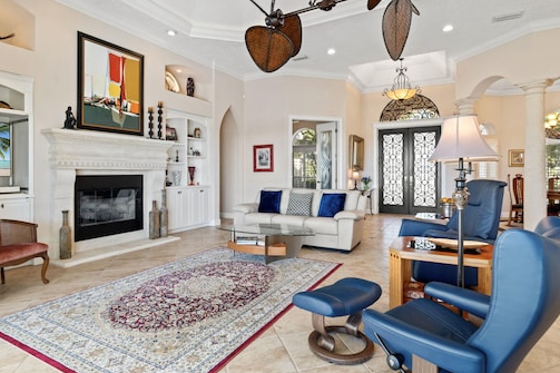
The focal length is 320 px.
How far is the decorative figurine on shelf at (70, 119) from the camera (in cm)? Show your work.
Endpoints: (71, 106), (68, 129)
Real size ≈ 30.8 cm
Apparent size = √((71 - 68)² + (129 - 106)²) = 23 px
Depth = focal length × real size / apparent size = 320 × 30.8 / 23 = 428.5 cm
